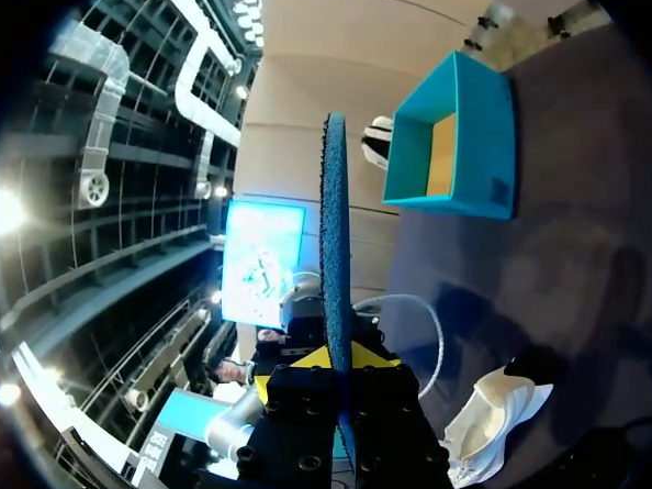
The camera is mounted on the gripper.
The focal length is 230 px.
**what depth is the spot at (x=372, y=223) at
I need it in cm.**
Approximately 206.4 centimetres.

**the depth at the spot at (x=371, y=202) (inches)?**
Depth: 79.5 inches.

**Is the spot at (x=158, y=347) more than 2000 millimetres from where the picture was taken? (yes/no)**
Yes.

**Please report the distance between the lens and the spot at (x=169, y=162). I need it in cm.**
427.3 centimetres, roughly.

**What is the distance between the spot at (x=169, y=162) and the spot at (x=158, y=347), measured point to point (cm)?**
My estimate is 438.6 centimetres.

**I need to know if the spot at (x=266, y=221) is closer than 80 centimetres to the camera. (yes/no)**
No.

